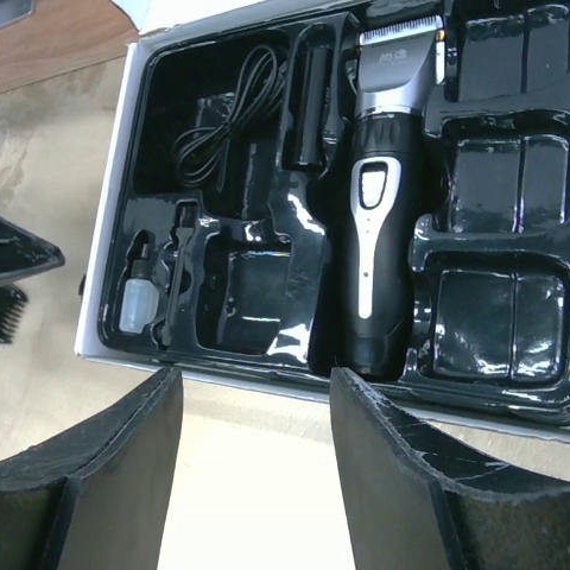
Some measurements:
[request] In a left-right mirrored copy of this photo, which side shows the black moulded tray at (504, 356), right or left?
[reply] left
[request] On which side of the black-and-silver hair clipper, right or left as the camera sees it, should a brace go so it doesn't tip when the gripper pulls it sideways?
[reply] left
